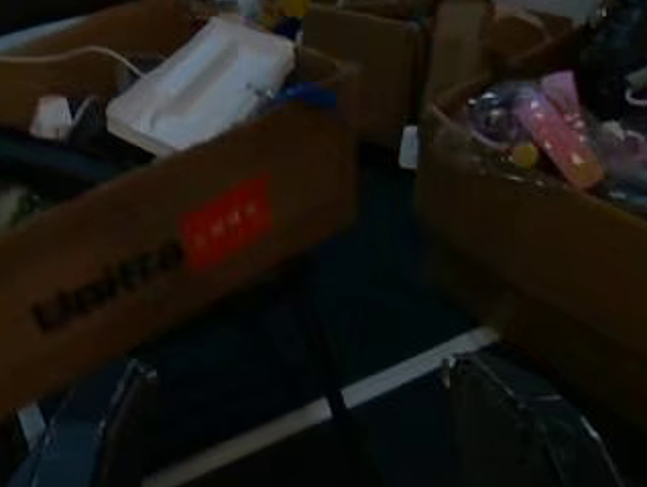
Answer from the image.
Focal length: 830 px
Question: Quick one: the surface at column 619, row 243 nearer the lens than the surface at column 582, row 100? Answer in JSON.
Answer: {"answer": true}

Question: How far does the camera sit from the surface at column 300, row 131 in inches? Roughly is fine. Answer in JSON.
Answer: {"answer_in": 31}

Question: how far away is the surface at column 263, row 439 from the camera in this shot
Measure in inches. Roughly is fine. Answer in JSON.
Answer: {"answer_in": 46}

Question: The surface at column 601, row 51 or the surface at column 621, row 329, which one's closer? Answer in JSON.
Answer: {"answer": "surface at column 621, row 329"}

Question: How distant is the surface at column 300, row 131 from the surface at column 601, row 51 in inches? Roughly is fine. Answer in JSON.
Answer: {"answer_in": 25}

